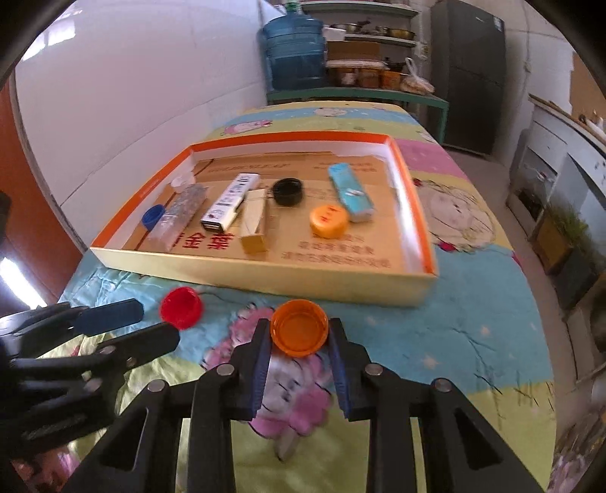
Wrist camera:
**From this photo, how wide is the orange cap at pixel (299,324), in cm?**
3 cm

